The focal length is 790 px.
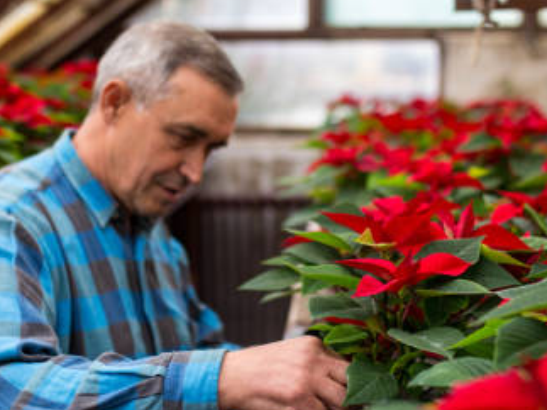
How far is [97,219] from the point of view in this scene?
1.35 metres

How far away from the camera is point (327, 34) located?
4.65 metres

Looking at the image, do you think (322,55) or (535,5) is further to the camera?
(322,55)

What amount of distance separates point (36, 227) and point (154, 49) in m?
0.35

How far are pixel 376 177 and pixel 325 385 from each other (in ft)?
2.76

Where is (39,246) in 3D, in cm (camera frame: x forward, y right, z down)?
(115, -35, 6)

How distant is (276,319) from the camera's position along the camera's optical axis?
451 cm

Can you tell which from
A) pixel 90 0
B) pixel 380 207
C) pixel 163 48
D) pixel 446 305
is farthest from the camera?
pixel 90 0

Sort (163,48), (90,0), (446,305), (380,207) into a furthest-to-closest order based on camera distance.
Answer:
(90,0), (163,48), (380,207), (446,305)

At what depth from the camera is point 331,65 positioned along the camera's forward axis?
474 cm

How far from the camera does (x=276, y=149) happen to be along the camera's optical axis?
477cm

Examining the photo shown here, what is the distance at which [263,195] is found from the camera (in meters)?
4.56

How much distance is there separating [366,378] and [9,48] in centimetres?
345

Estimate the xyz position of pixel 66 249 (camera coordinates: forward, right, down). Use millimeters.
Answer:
(1256, -333, 72)

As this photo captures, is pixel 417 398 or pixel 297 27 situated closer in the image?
pixel 417 398

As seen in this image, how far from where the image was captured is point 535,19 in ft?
13.2

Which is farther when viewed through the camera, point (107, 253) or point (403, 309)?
point (107, 253)

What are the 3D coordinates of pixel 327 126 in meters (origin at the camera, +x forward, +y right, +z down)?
(2.74, 0.19, -0.27)

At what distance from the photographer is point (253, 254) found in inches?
181

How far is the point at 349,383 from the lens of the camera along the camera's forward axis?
0.77m

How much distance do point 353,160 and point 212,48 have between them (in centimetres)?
53

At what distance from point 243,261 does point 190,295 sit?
292 cm

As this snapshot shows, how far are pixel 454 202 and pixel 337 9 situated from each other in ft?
11.8
